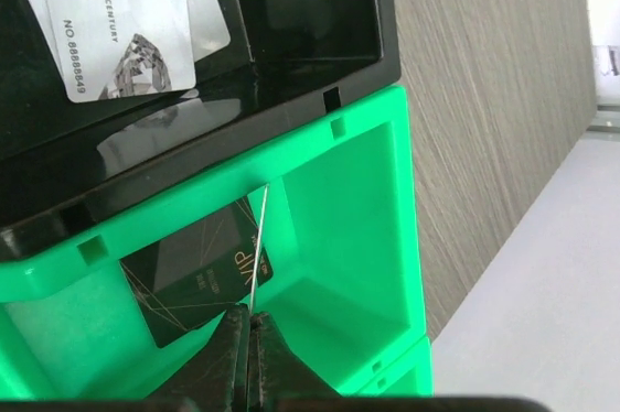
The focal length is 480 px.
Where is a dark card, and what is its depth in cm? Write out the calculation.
Position in the image: (188, 273)
Opposite edges: (139, 304), (254, 246)
Span in the image = √((254 − 139)² + (304 − 246)²) = 129 px
Actual span ≈ 6.6 cm
Depth = focal length × actual span ÷ span in the image = 480 × 6.6 ÷ 129 = 24.6 cm
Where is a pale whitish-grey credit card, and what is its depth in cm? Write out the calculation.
Position in the image: (126, 39)
Opposite edges: (50, 47), (222, 47)
Span in the image = 222 − 50 = 172 px
Actual span ≈ 7.0 cm
Depth = focal length × actual span ÷ span in the image = 480 × 7.0 ÷ 172 = 19.5 cm
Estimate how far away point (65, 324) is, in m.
0.203
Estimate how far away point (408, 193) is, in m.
0.192
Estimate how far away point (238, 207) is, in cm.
23.6
